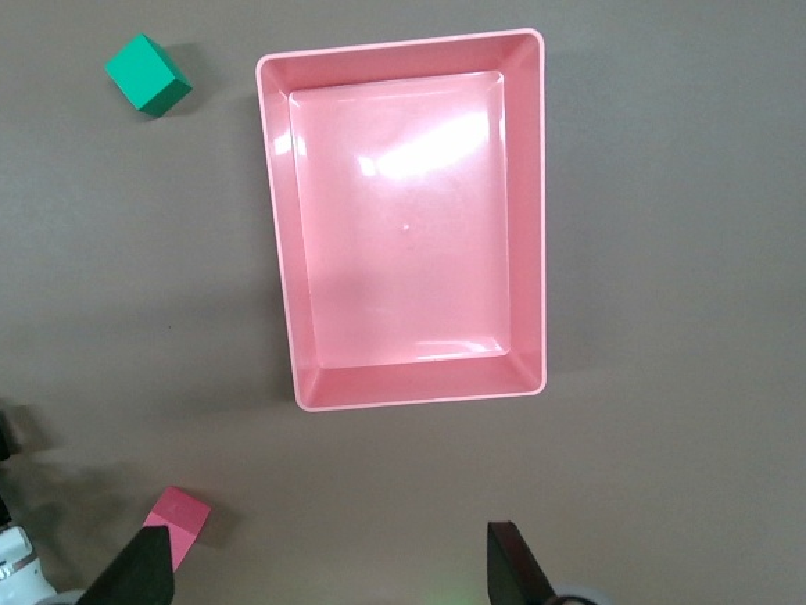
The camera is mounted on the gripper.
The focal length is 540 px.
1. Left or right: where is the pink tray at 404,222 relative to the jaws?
Right.
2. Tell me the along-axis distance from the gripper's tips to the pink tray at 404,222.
Roughly 0.424 m.
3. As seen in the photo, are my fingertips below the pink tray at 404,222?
Yes.
